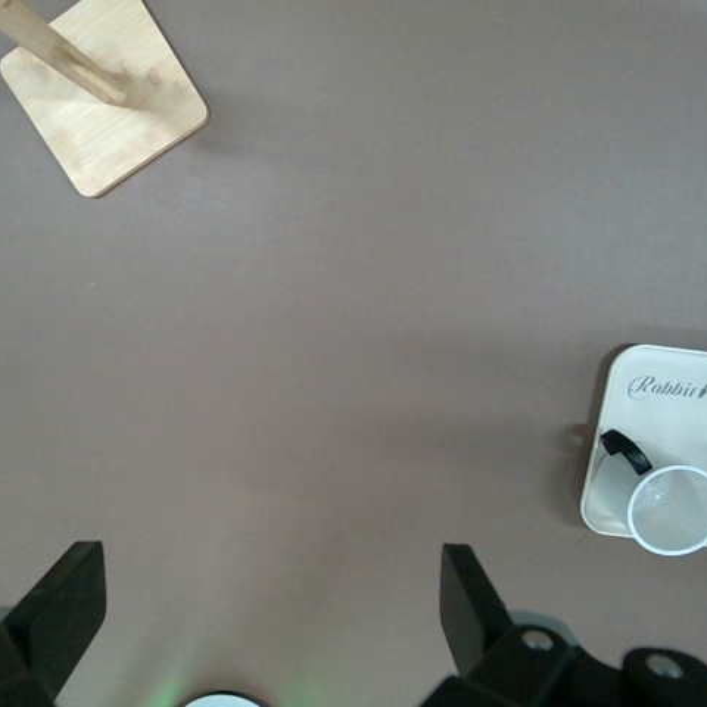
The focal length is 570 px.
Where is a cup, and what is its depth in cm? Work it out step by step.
Pixel: (672, 504)
Endpoints: (634, 539), (671, 458)
Apparent size = √((671 − 634)² + (539 − 458)²) = 89 px
Real size ≈ 8.9 cm
Depth = focal length × real size / apparent size = 570 × 8.9 / 89 = 57.0 cm
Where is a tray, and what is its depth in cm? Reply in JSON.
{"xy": [697, 405], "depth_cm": 62.6}
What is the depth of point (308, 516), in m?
0.66
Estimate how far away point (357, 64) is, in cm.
57.6
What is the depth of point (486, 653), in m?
0.11
